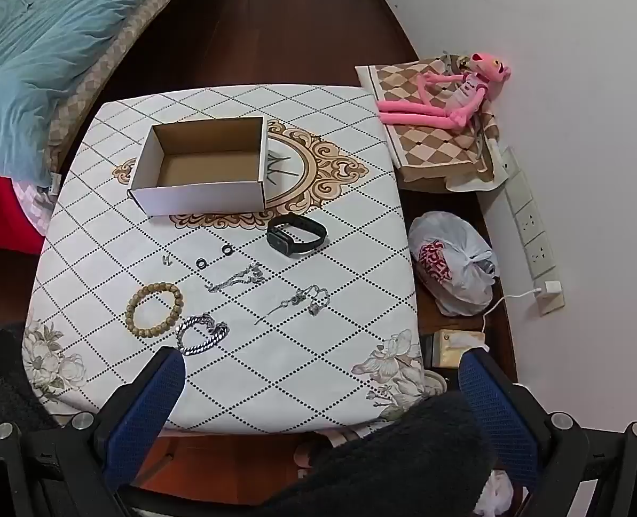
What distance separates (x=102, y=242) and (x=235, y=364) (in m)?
0.269

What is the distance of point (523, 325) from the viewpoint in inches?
28.22

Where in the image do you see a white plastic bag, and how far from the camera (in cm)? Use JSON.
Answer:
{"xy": [455, 268], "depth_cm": 72.6}

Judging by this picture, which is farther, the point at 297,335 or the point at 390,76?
the point at 390,76

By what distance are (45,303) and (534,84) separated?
107.5 cm

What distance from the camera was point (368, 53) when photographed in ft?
4.488

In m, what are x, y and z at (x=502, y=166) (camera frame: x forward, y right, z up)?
(0.762, 0.493, 0.247)

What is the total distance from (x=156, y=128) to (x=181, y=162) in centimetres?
6.9

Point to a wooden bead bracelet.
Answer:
[155, 301]

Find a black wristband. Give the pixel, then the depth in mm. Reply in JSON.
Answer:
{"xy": [297, 234], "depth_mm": 436}

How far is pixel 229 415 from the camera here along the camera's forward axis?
1.107ft

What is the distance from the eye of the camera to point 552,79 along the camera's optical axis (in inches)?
20.48

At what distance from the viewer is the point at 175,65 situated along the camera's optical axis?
1.246m

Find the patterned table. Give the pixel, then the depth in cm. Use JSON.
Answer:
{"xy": [356, 268], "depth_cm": 42.3}

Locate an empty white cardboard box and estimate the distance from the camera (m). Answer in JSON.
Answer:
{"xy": [202, 167], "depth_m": 0.467}

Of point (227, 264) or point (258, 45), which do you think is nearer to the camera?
point (227, 264)

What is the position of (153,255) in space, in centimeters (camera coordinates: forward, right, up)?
(40.8, -22.4, 0.3)

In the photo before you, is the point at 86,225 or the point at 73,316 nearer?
the point at 73,316

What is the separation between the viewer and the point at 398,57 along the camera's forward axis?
1379 mm

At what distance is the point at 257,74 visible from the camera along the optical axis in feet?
4.045

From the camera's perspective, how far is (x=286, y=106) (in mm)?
536

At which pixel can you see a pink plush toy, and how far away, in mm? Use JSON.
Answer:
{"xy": [452, 100], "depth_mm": 807}

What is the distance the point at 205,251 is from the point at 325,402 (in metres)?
0.243
